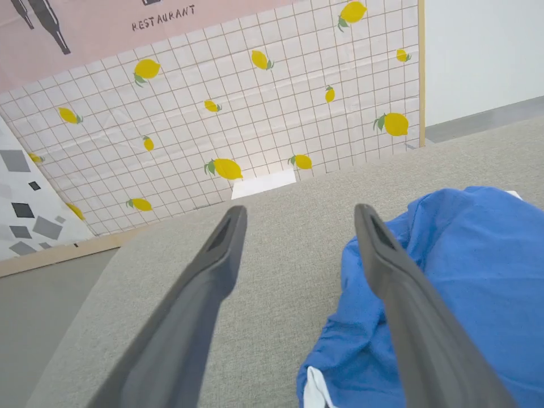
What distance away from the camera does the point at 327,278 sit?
0.26 metres

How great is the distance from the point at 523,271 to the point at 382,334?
9.7 cm

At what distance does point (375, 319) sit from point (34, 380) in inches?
37.50

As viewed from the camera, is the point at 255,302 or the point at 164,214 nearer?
the point at 255,302

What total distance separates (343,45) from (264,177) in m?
0.47

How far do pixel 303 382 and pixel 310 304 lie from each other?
7.6cm

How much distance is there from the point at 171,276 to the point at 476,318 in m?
0.31

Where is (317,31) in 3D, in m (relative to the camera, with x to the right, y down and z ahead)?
(0.123, -0.477, 0.731)

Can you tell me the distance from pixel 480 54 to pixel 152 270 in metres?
1.28

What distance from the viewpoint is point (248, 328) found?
0.25 metres

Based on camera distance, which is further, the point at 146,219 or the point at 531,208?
the point at 146,219

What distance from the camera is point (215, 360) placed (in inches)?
9.35

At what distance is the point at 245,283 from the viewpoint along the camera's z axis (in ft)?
0.96

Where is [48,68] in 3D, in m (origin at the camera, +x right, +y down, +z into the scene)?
(-0.612, -0.371, 0.750)

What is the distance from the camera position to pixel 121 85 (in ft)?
2.57

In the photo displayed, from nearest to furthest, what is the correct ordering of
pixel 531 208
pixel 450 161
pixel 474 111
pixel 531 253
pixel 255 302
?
pixel 531 253, pixel 531 208, pixel 255 302, pixel 450 161, pixel 474 111

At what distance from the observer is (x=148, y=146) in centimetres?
88.8

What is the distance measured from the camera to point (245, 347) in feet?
0.78

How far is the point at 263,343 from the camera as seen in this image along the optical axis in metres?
0.23

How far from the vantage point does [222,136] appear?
0.88m

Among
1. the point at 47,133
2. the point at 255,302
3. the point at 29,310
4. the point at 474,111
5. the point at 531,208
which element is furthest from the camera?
the point at 474,111

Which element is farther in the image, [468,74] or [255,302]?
[468,74]

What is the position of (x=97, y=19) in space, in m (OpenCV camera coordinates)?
(-0.448, -0.473, 0.693)
